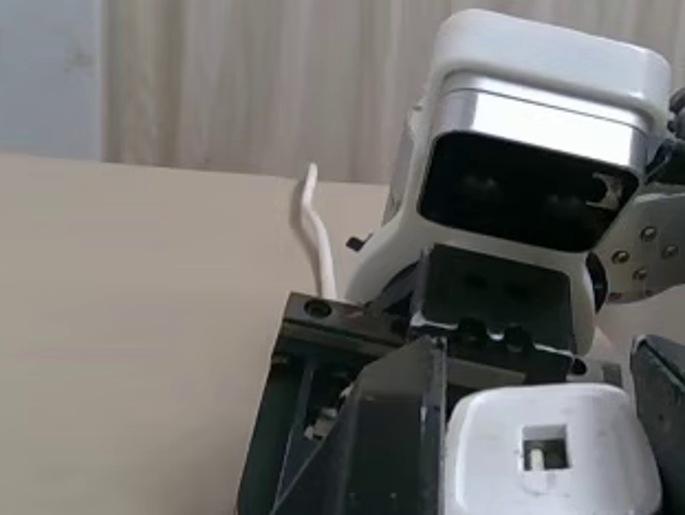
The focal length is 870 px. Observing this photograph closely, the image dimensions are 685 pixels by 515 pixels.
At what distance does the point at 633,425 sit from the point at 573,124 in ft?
0.27

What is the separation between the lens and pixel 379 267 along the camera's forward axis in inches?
8.52

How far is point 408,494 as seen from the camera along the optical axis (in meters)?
0.07

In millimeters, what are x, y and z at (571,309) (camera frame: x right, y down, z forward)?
(53, 12, 198)

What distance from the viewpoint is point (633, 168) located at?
159mm

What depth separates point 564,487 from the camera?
80 mm

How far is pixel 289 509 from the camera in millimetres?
71

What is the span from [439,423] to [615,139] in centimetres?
9.9

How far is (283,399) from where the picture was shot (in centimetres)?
17.8

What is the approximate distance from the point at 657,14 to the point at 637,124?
1.18 metres

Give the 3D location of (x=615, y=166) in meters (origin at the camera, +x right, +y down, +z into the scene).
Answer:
(0.051, -0.017, 0.159)

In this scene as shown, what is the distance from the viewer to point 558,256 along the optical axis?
0.19 metres

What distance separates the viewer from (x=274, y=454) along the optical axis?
0.17 metres

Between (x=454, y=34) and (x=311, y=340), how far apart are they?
69mm

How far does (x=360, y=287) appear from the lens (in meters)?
0.22

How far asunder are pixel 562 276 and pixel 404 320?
38 millimetres

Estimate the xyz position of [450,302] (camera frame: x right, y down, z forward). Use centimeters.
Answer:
(2.4, 1.0, 18.8)
